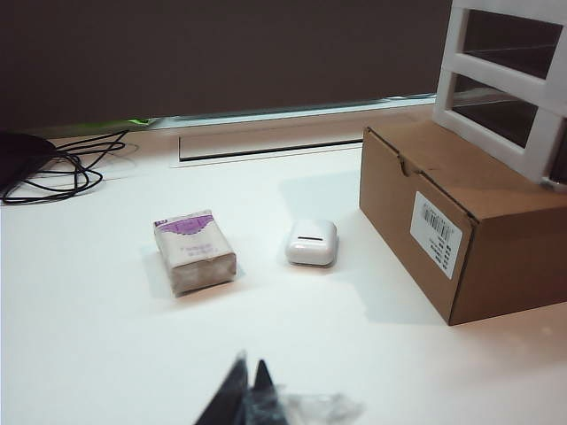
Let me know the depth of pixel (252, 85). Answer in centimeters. roughly 62.4 cm
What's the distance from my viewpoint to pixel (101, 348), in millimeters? roughly 288 mm
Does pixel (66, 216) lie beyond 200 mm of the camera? yes
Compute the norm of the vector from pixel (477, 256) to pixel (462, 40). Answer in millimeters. roughly 187 mm
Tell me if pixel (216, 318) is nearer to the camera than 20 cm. no
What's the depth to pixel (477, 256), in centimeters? roughly 26.2 cm
